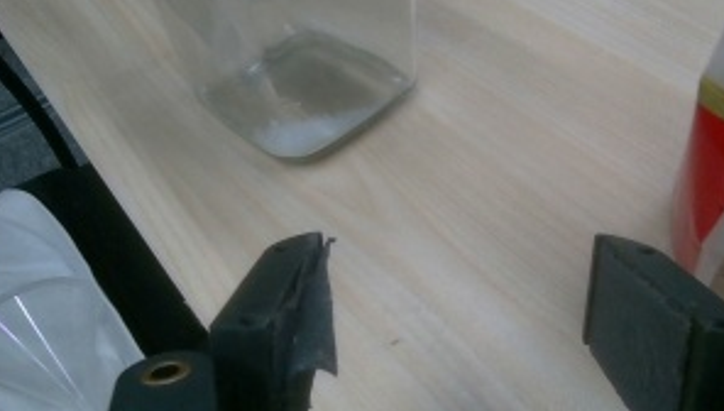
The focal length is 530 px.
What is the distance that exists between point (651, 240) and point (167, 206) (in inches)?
6.29

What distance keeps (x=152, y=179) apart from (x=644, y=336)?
17.1cm

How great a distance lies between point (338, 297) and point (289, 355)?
88 millimetres

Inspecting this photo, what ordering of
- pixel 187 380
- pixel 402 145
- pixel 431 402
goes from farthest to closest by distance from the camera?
1. pixel 402 145
2. pixel 431 402
3. pixel 187 380

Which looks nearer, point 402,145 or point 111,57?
point 402,145

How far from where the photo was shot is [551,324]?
0.475ft

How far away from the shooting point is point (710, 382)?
0.063 metres

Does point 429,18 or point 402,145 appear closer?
point 402,145

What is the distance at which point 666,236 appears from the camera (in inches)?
6.24

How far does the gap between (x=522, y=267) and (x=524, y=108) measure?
0.072 metres

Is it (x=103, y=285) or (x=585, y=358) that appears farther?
(x=103, y=285)

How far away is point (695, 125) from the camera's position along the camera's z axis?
12.1 cm

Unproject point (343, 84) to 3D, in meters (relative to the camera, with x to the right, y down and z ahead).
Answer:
(-0.006, -0.046, 0.207)

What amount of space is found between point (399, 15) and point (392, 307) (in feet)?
0.359

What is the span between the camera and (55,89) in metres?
0.238

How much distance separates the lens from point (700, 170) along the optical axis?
0.389ft

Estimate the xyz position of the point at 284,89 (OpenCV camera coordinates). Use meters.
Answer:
(-0.029, -0.044, 0.209)

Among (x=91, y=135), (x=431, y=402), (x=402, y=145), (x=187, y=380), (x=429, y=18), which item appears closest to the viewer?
(x=187, y=380)

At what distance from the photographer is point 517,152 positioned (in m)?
0.187

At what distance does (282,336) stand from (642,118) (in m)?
0.175

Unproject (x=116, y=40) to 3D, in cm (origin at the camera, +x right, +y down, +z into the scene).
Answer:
(-11.2, -7.5, 25.8)

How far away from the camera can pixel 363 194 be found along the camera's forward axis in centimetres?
18.2

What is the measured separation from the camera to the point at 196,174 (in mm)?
197
